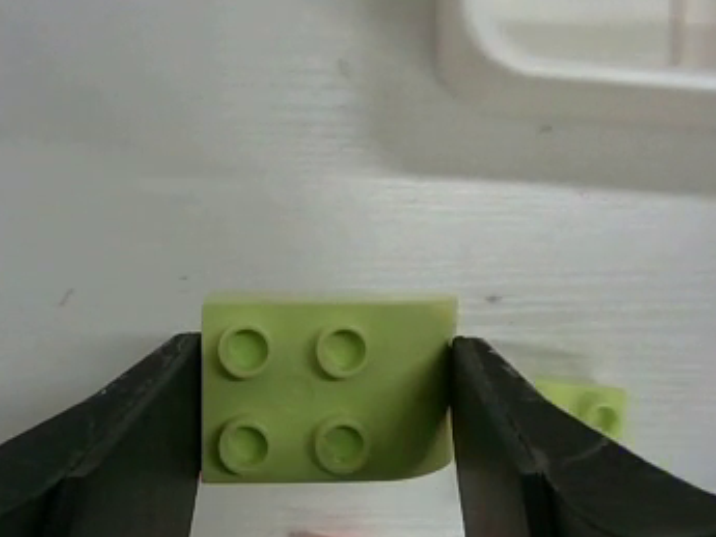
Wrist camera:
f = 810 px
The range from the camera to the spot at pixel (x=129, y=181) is 0.206 metres.
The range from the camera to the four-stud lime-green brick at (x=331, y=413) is 0.138 metres.
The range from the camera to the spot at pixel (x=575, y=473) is 0.083 metres.
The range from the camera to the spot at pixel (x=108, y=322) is 0.204 metres.
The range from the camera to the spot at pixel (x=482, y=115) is 0.218 metres.
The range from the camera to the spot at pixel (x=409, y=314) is 0.142 metres.
